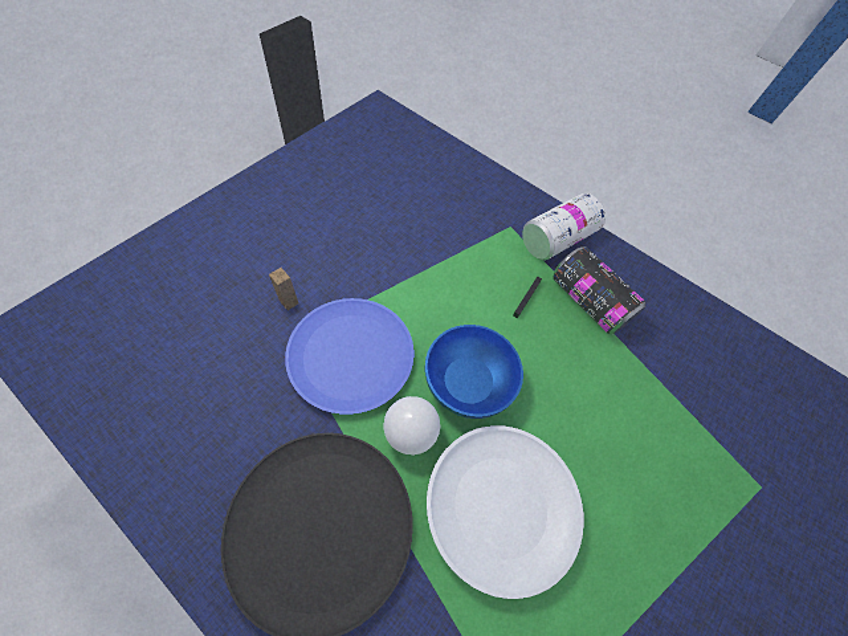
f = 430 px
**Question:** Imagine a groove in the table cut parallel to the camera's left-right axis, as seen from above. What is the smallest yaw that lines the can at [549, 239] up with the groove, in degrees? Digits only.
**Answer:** 35

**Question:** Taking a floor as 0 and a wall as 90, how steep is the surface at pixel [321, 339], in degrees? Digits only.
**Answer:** 0

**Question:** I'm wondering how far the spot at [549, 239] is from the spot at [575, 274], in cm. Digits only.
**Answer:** 6.8

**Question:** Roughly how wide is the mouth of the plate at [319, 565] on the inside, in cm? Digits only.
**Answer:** 19.7

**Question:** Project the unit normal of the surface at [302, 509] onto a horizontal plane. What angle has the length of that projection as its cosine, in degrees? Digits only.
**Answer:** 90

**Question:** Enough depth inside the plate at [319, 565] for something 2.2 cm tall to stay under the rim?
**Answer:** no

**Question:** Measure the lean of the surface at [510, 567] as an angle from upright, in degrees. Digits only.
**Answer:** 69

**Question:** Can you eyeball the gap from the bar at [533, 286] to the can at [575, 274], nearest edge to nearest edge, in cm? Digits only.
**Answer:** 1.6

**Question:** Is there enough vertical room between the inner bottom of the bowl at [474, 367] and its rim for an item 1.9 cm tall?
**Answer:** yes

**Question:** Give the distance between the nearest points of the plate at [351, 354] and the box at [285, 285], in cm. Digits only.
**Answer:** 3.0

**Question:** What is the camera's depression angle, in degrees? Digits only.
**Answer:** 60

